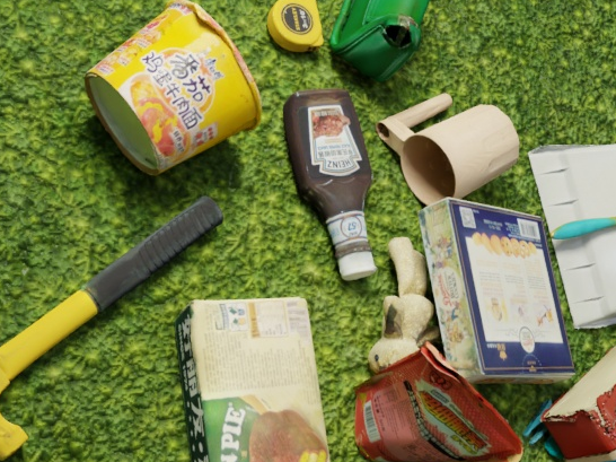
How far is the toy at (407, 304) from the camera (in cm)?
104.7
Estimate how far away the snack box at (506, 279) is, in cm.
107.2
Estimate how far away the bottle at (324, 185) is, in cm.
105.5
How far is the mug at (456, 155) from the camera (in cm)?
111.9
